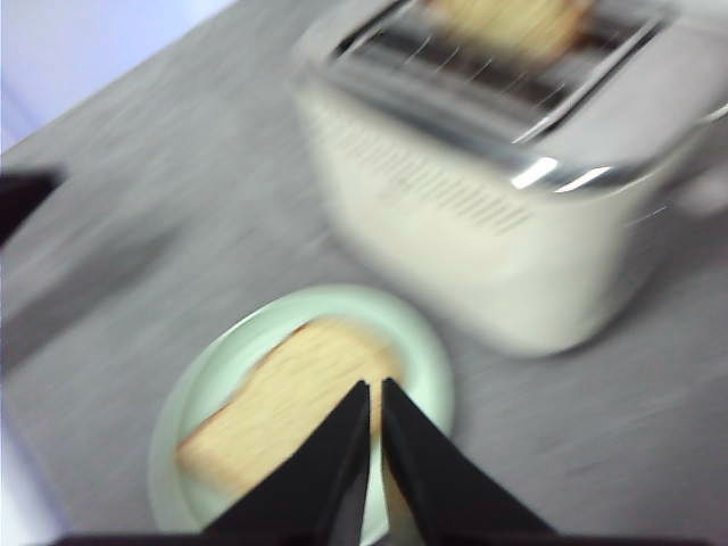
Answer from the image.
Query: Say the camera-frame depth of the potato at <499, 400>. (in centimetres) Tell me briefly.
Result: I don't see a potato.
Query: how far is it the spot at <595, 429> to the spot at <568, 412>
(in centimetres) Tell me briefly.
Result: They're about 1.9 cm apart.
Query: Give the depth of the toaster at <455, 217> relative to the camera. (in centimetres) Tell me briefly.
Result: Looks like 29.8 cm.
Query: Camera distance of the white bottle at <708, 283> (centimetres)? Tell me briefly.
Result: No white bottle in view, so I can't say.
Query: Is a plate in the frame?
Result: yes
